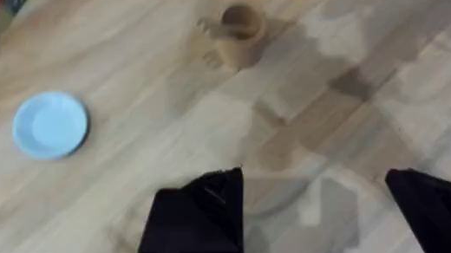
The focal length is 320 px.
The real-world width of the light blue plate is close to 3in.
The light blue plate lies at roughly 14in from the camera.
